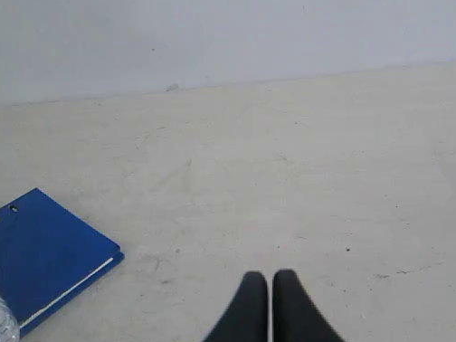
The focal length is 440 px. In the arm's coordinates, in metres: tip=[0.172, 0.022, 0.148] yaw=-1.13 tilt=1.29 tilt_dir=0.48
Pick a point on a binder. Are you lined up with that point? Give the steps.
Binder: at (42, 251)
Where the gripper would land if lowered vertically: below the image
Error right in the image ≈ -0.224 m
Error up in the image ≈ 0.208 m
Image right, in the arm's axes = (cos(yaw), sin(yaw)) = (cos(-1.13), sin(-1.13)) = (0.427, -0.904)
Image up, in the arm's axes = (-sin(yaw), cos(yaw)) = (0.904, 0.427)
Move = error right × image right + error up × image up = -0.224 × (0.427, -0.904) + 0.208 × (0.904, 0.427) = (0.092, 0.291) m
New position = tip + move = (0.172, 0.022) + (0.092, 0.291) = (0.264, 0.313) m
Length of the move = √(0.092² + 0.291²) = 0.305 m
Lined up (within 0.02 m)? 0.305 ≥ 0.02, so no
